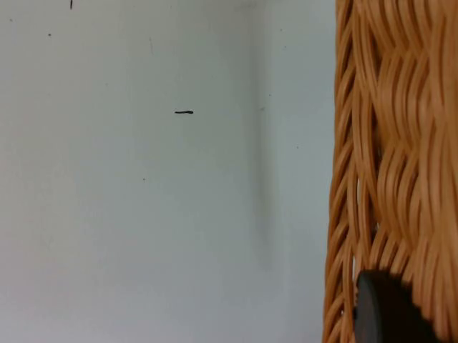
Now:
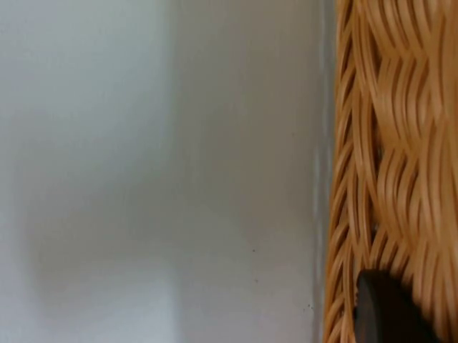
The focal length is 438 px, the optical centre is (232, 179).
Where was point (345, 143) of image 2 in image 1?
moved
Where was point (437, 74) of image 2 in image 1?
moved
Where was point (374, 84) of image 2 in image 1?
moved
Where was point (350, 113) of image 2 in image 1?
moved
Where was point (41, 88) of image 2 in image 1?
out of view
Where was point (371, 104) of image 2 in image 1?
moved
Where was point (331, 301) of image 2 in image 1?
moved
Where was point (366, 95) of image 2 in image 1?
moved
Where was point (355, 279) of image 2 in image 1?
on the gripper
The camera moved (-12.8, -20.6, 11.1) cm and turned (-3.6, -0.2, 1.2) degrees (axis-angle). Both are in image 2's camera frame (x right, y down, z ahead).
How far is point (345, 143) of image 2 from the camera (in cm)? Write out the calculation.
Match in image 1: it moved, so can't triangulate
Estimated depth ~ 12.5 cm
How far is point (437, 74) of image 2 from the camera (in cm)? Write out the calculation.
Match in image 1: it moved, so can't triangulate
Estimated depth ~ 8.7 cm
